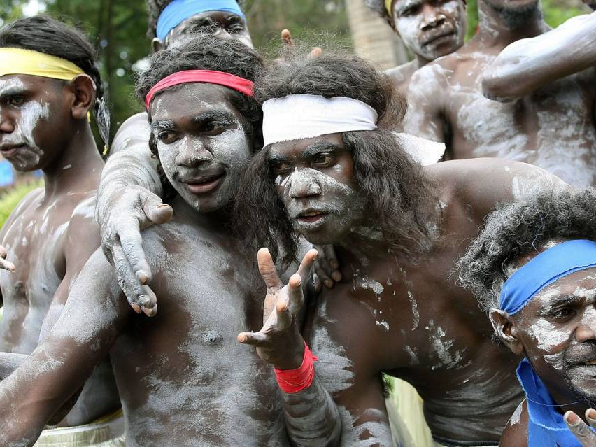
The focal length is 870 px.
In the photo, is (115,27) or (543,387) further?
(115,27)

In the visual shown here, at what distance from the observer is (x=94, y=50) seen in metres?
3.83

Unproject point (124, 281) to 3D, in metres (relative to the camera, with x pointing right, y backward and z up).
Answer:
(-0.49, -2.49, -0.17)

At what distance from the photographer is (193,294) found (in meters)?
2.87

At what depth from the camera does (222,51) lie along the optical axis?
3093 mm

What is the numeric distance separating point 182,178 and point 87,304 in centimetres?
53

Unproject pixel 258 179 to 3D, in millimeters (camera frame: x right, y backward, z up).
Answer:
(-129, -2833, 144)

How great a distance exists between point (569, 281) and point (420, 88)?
1646mm

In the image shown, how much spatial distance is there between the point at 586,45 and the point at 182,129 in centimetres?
154

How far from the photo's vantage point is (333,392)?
2.91 m

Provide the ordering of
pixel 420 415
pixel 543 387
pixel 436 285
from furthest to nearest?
pixel 420 415
pixel 436 285
pixel 543 387

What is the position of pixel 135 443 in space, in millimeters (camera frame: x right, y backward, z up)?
(-533, -2860, -723)

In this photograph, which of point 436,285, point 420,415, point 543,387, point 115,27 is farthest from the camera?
point 115,27

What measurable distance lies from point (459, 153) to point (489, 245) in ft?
4.09

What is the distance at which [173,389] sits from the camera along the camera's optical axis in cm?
282

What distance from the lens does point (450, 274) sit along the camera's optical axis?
2.86 m

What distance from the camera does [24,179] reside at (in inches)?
689

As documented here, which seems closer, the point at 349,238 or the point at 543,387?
the point at 543,387

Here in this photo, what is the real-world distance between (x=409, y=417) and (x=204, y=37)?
2.15 metres

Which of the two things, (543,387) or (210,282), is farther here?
(210,282)

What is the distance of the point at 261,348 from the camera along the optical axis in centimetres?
253

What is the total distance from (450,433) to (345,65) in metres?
1.36

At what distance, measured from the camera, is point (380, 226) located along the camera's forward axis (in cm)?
287
